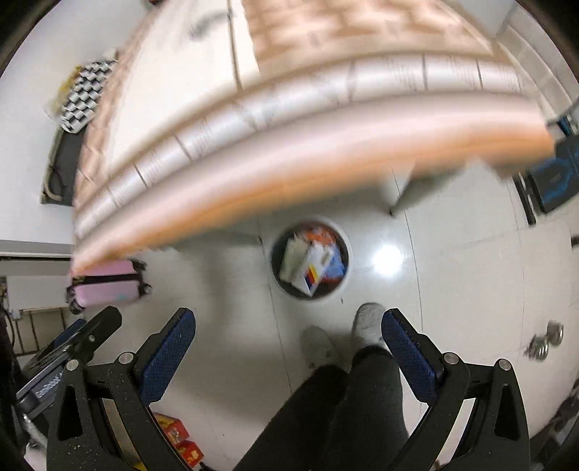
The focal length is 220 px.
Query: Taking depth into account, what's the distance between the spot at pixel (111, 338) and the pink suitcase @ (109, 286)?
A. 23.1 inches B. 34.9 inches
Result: B
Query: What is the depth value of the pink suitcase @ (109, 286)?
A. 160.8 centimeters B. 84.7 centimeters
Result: B
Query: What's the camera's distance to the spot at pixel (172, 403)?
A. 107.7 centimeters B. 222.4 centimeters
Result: A
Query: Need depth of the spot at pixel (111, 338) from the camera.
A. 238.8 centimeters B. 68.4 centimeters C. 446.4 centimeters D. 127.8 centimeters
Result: D
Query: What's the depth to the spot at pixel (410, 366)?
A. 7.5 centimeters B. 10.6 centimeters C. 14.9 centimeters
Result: A
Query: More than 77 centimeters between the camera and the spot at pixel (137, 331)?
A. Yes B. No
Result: A
